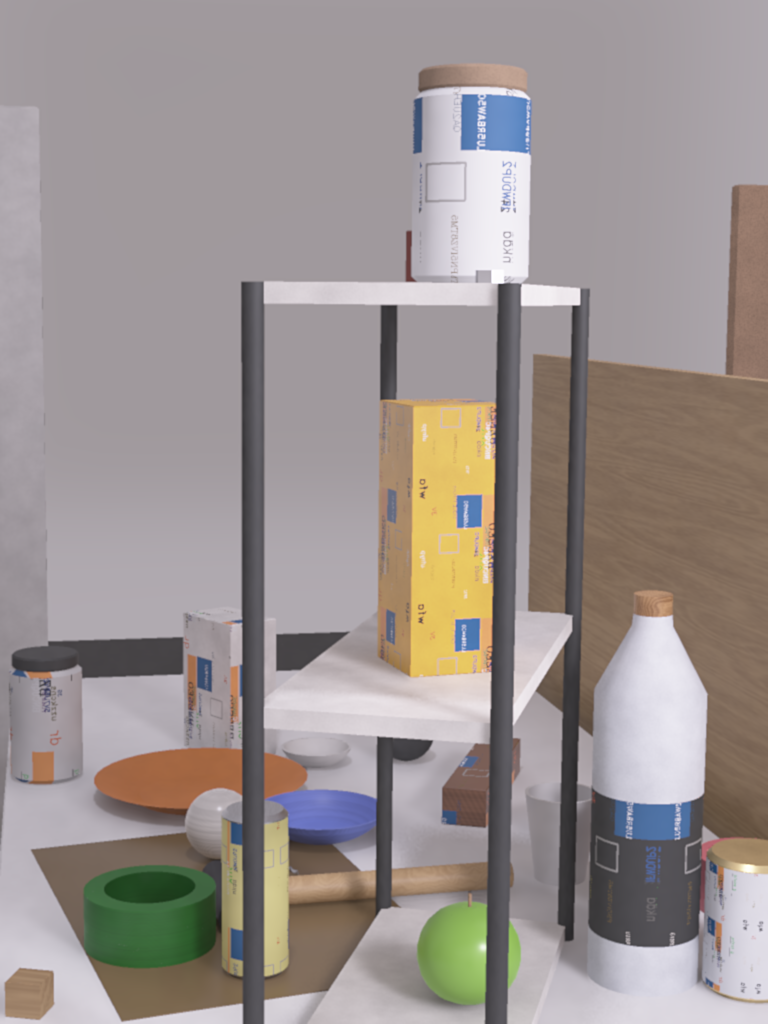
What is the true 3D distance from the surface at (732, 333) to the jar at pixel (471, 173)? No need to be exact.
2.6 meters
What is the true 3D distance from the box at pixel (220, 678) to the surface at (621, 992)? No need to be exact.
0.8 meters
What is the true 3D distance from the surface at (404, 689) to the surface at (254, 954)? No need to be exact.
0.2 meters
What is the true 3D distance from the surface at (571, 845) to the surface at (545, 499)? No need to be exact.
1.0 meters
For this image, determine the depth of the jar at pixel (471, 173). No need to be exact.
1.1 meters
From the camera, how far is the surface at (254, 954)? No need to be exact.
1.1 meters
At what distance from the camera does the box at pixel (220, 678) appear? No need to be exact.
1.9 meters
